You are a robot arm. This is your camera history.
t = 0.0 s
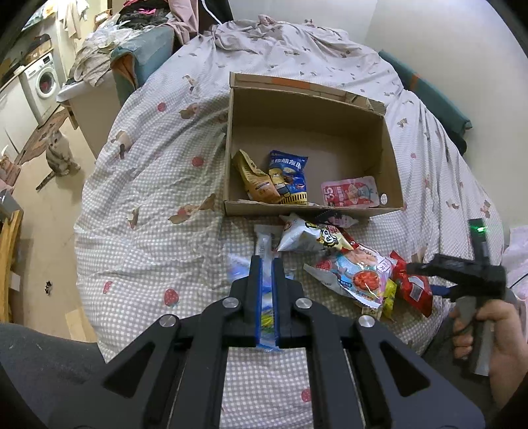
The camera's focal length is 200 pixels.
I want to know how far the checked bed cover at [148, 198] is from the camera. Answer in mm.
It's roughly 307 mm from the lens.

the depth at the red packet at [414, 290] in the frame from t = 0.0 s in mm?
About 225 mm.

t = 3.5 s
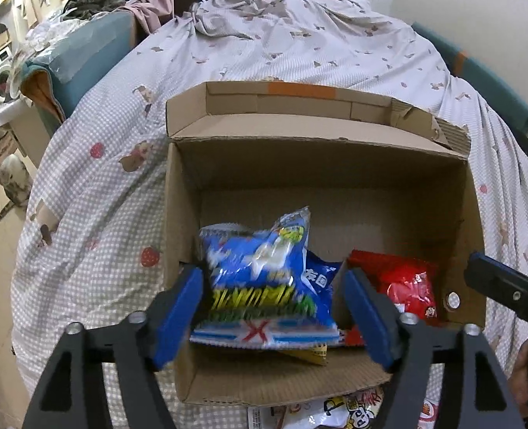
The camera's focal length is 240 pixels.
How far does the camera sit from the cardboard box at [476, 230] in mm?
About 171 mm.

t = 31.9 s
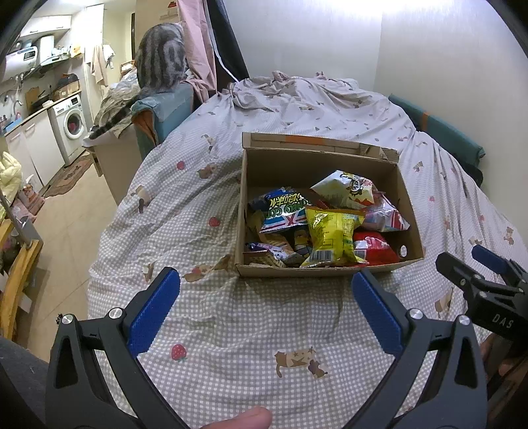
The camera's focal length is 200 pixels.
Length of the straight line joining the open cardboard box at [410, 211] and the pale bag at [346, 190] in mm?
They're about 131 mm apart.

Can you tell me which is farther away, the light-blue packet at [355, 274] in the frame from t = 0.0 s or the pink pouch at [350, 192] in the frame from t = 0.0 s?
The pink pouch is the more distant one.

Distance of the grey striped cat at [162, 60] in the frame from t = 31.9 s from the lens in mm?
Maybe 413 mm.

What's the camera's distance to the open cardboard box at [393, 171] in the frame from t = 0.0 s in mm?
Approximately 302 mm.

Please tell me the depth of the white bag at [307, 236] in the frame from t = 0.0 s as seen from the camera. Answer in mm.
Estimated at 246 mm.

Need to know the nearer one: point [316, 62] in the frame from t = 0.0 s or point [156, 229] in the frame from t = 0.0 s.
It's point [156, 229] in the frame from t = 0.0 s.

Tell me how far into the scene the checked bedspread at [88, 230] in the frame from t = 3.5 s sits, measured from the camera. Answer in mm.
Approximately 246 mm.

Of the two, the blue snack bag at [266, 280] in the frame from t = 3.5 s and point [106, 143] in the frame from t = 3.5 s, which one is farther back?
Point [106, 143] in the frame from t = 3.5 s, by depth.

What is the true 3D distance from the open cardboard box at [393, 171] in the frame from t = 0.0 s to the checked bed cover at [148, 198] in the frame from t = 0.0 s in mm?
427 mm or so.

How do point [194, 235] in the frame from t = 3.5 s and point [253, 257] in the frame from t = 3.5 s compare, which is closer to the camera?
It's point [253, 257] in the frame from t = 3.5 s.

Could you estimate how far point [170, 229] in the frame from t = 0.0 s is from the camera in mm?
It's roughly 282 mm from the lens.

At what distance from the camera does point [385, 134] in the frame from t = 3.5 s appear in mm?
208 mm.

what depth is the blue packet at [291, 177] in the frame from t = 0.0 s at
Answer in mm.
It's about 317 mm away.

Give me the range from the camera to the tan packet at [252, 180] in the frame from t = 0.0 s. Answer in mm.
Somewhere near 311 mm.

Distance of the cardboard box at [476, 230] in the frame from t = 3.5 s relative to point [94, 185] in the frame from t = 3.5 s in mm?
460 mm

